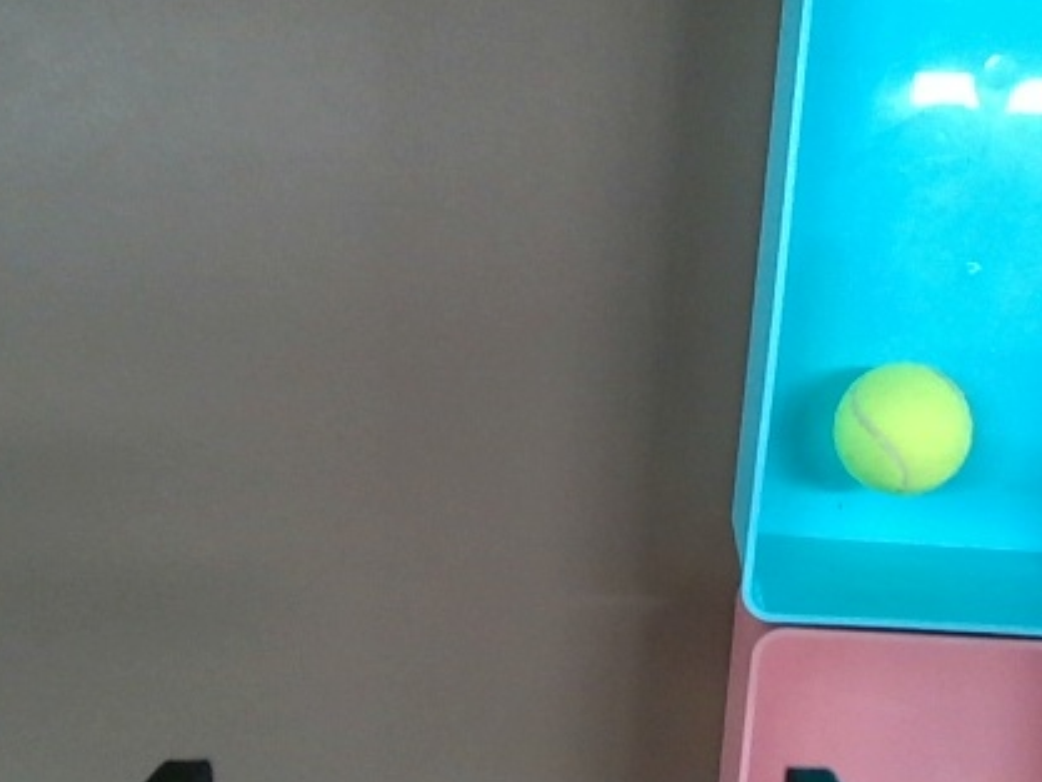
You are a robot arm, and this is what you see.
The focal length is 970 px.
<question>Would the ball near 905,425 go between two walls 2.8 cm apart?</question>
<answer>No</answer>
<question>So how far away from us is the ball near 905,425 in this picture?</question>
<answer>Roughly 45.8 cm</answer>
